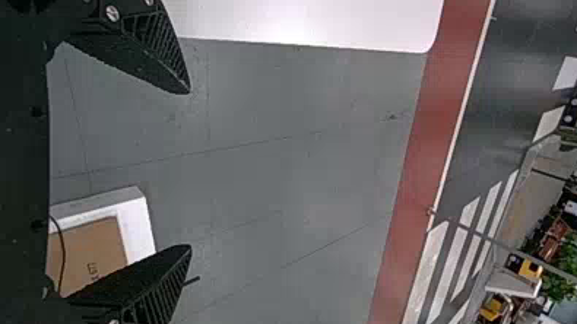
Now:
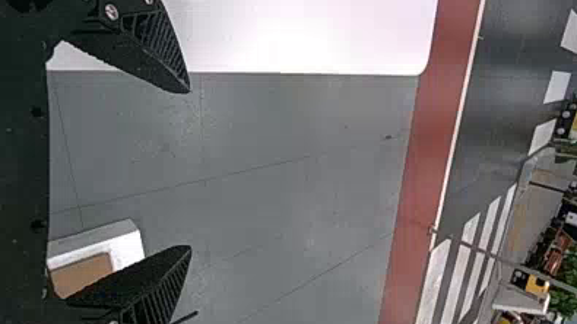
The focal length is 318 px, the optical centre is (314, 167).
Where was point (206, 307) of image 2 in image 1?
[208, 273]
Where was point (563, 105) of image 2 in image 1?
[573, 92]
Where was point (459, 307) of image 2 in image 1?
[452, 287]
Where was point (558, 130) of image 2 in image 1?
[566, 118]
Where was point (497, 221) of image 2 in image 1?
[496, 206]
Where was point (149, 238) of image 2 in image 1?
[155, 205]
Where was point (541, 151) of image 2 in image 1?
[546, 138]
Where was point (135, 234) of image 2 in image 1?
[141, 200]
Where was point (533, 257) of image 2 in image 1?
[529, 243]
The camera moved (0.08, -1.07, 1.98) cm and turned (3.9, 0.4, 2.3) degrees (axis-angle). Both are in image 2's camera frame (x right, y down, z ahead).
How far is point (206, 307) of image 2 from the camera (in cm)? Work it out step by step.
Match in image 1: (208, 273)
Lens distortion: small
With the camera's turn undone = (208, 273) rotated by (-3.9, -0.4, -2.3) degrees = (208, 302)
Parallax in y = 302 − 307 = -5 px, too small to triangulate
Estimated depth ≈ 139.7 cm
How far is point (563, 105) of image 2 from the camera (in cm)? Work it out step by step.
Match in image 1: (573, 92)
Lens distortion: small
With the camera's turn undone = (573, 92) rotated by (-3.9, -0.4, -2.3) degrees = (563, 105)
Parallax in x = 563 − 563 = 0 px, too small to triangulate
Estimated depth ≈ 696.6 cm
